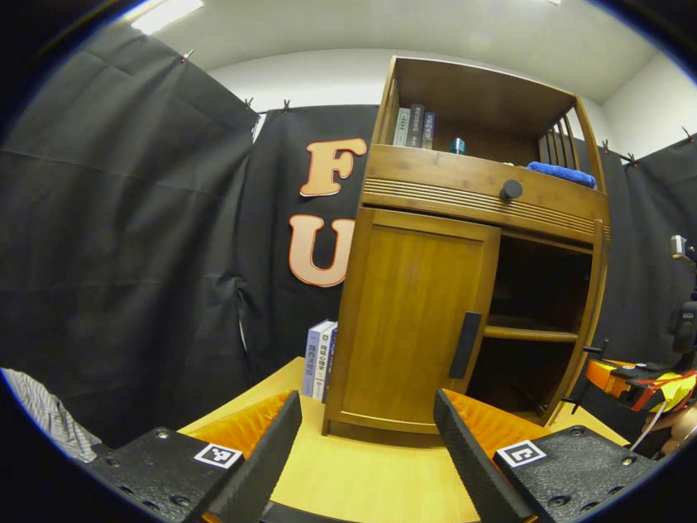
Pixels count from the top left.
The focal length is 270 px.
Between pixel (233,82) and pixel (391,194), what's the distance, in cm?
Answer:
It's about 153.8 cm.
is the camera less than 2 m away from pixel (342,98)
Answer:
Yes.
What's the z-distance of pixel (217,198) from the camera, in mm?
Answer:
That's 1066 mm.
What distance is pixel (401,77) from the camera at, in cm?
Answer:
63.9 cm.
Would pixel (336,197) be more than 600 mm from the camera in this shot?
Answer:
Yes.
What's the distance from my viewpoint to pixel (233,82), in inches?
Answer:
Roughly 46.0 in from the viewpoint.
